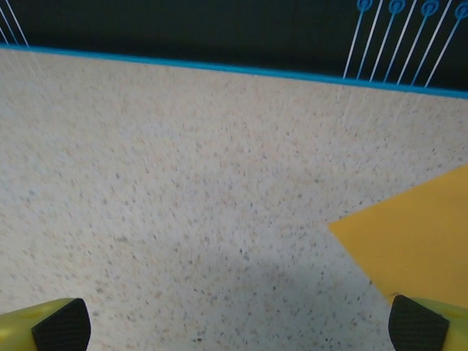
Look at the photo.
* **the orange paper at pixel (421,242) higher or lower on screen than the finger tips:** higher
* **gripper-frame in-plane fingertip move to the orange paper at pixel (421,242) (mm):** right 151, then down 75
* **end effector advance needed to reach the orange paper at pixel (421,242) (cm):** 15
